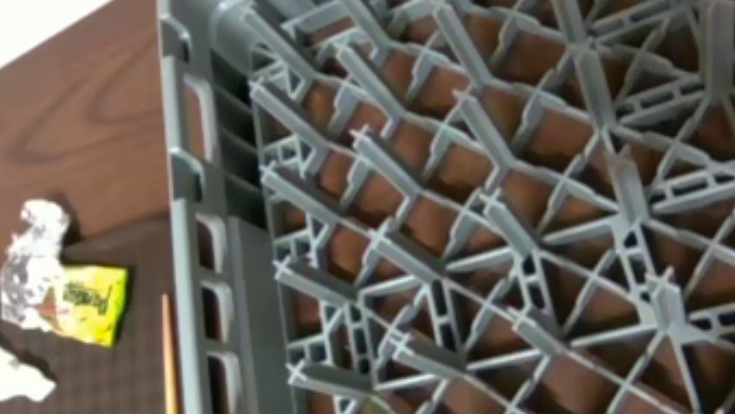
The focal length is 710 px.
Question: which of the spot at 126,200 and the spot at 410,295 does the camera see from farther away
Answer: I'd go with the spot at 126,200.

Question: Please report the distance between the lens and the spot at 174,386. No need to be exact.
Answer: Approximately 45 cm.

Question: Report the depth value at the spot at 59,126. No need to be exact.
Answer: That's 59 cm.

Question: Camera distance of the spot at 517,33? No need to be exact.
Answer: Estimated at 42 cm.

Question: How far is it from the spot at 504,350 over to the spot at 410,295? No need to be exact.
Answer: About 6 cm.

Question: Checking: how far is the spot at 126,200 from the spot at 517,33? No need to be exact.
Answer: Estimated: 30 cm.

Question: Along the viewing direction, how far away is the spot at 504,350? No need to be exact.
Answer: The depth is 37 cm.

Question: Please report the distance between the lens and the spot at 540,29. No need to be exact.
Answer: That's 41 cm.

